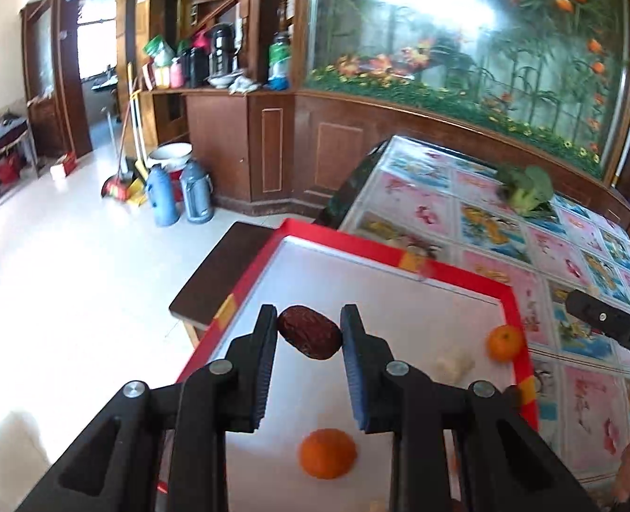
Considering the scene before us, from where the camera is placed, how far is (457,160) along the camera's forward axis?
60.4 cm

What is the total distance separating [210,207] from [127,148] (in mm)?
918

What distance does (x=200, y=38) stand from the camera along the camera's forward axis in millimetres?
1272

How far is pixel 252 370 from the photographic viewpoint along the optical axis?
0.078 m

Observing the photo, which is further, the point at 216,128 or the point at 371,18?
the point at 216,128

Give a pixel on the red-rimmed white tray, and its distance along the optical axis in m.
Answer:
(409, 294), 0.270 m

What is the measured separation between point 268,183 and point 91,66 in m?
3.964

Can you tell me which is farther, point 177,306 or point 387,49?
point 387,49

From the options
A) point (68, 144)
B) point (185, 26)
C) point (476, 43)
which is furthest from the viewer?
point (68, 144)

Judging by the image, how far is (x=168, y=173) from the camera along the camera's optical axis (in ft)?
4.519

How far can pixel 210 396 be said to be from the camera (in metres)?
0.064

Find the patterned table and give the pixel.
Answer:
(568, 261)

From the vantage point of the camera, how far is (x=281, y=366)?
0.199 meters

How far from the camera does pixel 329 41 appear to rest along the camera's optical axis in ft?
3.668

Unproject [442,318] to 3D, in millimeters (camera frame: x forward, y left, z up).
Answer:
(252, -121, -60)

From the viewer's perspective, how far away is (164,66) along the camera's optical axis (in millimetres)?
1234

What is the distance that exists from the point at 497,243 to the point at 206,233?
56.27 inches

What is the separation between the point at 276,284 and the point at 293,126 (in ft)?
4.341

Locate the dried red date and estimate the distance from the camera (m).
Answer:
[308,332], 0.112 m

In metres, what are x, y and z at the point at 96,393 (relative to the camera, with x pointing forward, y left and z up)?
(0.753, 0.803, -0.526)
